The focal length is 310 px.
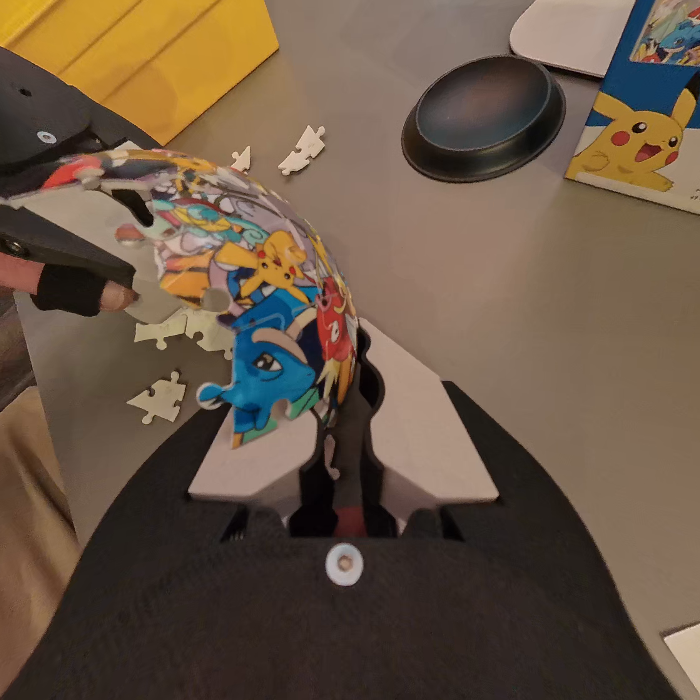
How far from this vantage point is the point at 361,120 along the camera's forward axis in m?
0.23

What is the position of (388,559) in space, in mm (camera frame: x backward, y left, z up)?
(-50, -6, -34)

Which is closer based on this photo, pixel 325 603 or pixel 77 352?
pixel 325 603

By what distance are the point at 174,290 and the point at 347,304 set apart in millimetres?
54

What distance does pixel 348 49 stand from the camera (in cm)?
25.7

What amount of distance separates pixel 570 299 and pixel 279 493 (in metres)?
0.15

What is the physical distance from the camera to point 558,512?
0.06m

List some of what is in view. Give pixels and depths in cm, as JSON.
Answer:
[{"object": "yellow bin", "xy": [134, 42], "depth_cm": 22.9}, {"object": "shell", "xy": [274, 313], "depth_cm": 7.4}, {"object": "puzzle box", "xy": [654, 114], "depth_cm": 12.2}, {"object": "black round stand", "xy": [486, 117], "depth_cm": 17.8}]

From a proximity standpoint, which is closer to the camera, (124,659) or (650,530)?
(124,659)

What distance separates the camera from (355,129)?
0.23 metres

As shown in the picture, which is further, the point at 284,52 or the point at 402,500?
the point at 284,52

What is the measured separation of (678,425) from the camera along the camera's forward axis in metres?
0.12

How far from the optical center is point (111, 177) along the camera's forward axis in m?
0.08

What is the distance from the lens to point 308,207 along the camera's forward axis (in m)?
0.21

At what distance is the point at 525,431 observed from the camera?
0.14 meters

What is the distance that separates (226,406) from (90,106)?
17.2cm

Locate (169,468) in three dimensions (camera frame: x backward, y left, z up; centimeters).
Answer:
(-6.7, 4.0, -2.6)

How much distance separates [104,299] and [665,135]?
0.803ft
